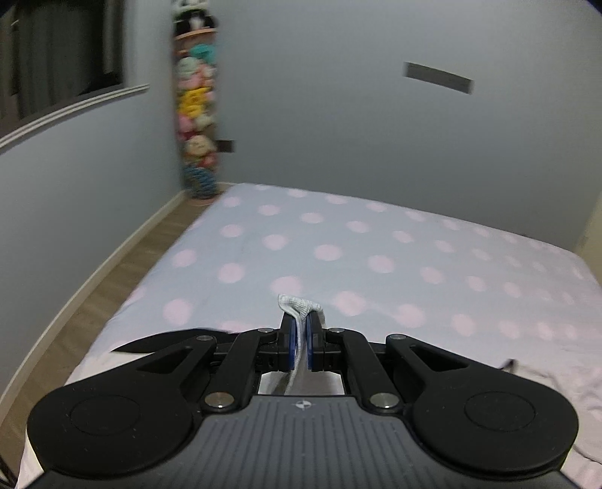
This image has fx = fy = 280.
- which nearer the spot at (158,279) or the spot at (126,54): the spot at (158,279)
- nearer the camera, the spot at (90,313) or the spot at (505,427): the spot at (505,427)
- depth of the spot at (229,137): 1654mm
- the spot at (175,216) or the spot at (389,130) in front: the spot at (389,130)
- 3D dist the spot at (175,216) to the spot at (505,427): 2031mm
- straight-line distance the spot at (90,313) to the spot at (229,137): 1340mm
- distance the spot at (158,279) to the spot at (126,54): 1400mm
